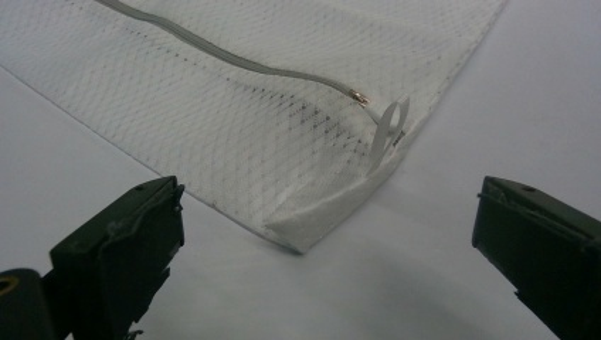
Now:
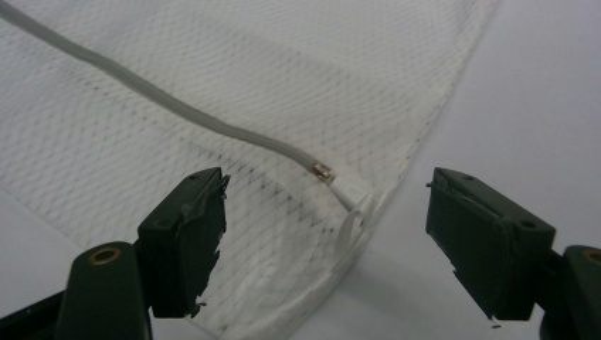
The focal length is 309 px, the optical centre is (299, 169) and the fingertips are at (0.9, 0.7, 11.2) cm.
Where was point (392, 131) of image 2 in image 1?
[423, 69]
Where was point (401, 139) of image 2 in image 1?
[432, 76]
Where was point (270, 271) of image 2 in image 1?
[309, 179]
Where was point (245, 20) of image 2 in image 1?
out of view
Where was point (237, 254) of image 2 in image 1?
[279, 164]
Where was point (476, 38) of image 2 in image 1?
out of view
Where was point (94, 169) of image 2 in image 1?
[152, 103]
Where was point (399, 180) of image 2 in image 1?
[429, 111]
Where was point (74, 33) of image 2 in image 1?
[133, 0]
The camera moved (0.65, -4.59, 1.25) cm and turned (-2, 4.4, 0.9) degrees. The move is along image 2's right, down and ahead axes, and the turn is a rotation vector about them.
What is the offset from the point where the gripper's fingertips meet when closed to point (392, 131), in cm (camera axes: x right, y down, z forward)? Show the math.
Match in image 1: (423, 69)
Lens distortion: small
Corrected for the turn = (423, 69) rotated by (2, -4.4, -0.9) degrees = (396, 58)
Shift in y = 58 − 131 = -73 px
Pixels from centre = 58 − 169 = -111 px
Depth = (focal length × move down − pixels from centre × move ahead) / shift = (309 × (-4.59) − (-111) × 1.25) / (-73) = (-1418.31 − (-138.75)) / (-73) = -1279.56 / (-73) = 17.5 cm
Right of the camera = (x − centre x) × depth / focal length = (392 − 299) × 17.5 / 309 = 5.3 cm
Down from the camera = (y − centre y) × depth / focal length = (131 − 169) × 17.5 / 309 = -2.2 cm
Offset = (right, down, depth) − fingertips = (5.3, -2.2, 17.5) − (0.9, 0.7, 11.2) = (4.4, -2.9, 6.3) cm
Between the fingers? no
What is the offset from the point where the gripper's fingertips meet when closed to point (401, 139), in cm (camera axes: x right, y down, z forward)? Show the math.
Match in image 1: (432, 76)
Lens distortion: small
Corrected for the turn = (432, 76) rotated by (2, -4.4, -0.9) degrees = (405, 65)
Shift in y = 65 − 139 = -74 px
Pixels from centre = 65 − 169 = -104 px
Depth = (focal length × move down − pixels from centre × move ahead) / shift = (309 × (-4.59) − (-104) × 1.25) / (-74) = (-1418.31 − (-130)) / (-74) = -1288.31 / (-74) = 17.4 cm
Right of the camera = (x − centre x) × depth / focal length = (401 − 299) × 17.4 / 309 = 5.7 cm
Down from the camera = (y − centre y) × depth / focal length = (139 − 169) × 17.4 / 309 = -1.7 cm
Offset = (right, down, depth) − fingertips = (5.7, -1.7, 17.4) − (0.9, 0.7, 11.2) = (4.8, -2.4, 6.2) cm
Between the fingers? no
